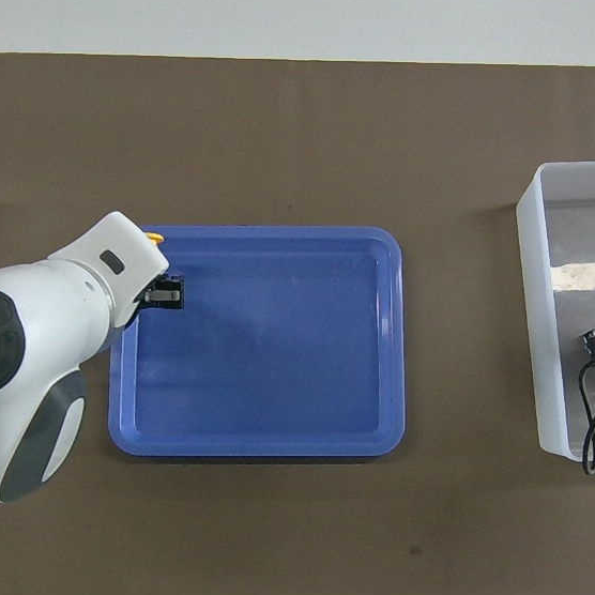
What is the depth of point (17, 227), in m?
0.893
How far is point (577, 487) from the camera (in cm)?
85.7
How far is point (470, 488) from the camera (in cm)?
85.8
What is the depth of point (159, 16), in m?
0.938
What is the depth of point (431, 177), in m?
0.912
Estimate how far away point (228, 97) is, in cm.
92.6
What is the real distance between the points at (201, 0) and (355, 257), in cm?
39.1
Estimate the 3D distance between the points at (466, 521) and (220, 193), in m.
0.490
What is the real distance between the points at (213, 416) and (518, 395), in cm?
36.6
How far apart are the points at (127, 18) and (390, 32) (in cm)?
33.6
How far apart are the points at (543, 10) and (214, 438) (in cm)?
68.8
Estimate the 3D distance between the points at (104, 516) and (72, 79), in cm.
54.1
